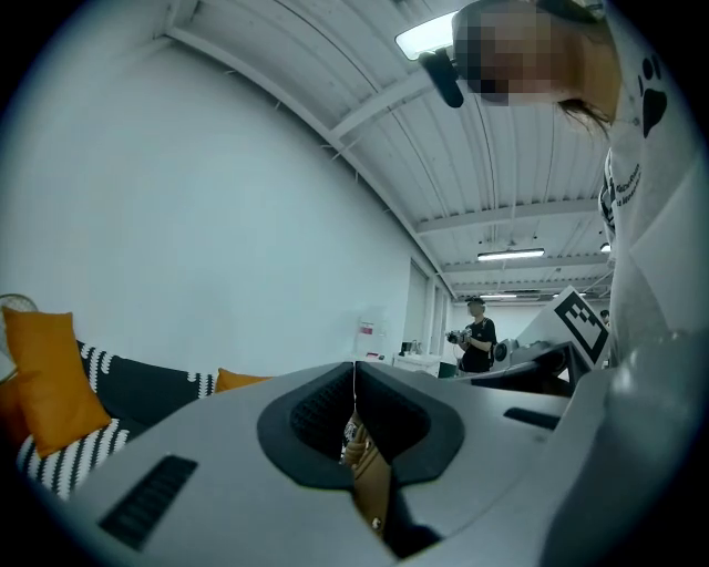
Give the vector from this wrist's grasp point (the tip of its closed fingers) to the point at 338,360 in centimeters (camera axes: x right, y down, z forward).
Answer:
(-16.2, 69.5, 140.5)

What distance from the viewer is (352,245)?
174.3 centimetres

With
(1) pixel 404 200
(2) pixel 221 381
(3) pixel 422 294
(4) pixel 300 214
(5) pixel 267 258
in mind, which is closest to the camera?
(2) pixel 221 381

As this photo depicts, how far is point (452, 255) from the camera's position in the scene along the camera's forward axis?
3.451 metres

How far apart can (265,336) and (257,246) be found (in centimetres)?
61.0

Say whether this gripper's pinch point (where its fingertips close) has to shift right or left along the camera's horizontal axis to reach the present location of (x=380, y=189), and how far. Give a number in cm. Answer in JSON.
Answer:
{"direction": "right", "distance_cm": 31.1}

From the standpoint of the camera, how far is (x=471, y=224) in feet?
6.866

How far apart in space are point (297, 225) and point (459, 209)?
2.285m

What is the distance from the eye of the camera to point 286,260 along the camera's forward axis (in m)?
1.179

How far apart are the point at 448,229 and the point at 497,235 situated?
1084 millimetres

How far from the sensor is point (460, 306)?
16.474 feet

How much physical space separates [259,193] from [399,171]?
5.278 feet

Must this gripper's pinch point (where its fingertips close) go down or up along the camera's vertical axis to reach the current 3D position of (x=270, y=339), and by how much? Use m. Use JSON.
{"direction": "down", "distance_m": 0.341}

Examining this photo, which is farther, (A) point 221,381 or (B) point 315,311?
(B) point 315,311

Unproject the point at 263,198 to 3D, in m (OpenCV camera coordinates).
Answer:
(-0.654, -0.603, 1.041)

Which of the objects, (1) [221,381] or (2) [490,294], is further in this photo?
(2) [490,294]

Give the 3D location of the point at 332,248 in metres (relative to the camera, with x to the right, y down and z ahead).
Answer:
(-0.201, -0.318, 1.534)

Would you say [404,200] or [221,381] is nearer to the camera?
[221,381]

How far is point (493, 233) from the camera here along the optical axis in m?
2.375

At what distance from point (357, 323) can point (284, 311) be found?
827 mm

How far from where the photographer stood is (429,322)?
12.201 feet

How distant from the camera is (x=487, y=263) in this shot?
3.306m

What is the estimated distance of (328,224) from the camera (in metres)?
1.503

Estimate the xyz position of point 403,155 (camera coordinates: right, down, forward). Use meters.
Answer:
(0.548, -1.417, 1.562)

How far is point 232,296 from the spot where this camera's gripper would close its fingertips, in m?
1.085

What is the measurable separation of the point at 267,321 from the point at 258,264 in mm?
394

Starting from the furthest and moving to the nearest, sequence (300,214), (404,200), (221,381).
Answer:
(404,200) > (300,214) > (221,381)
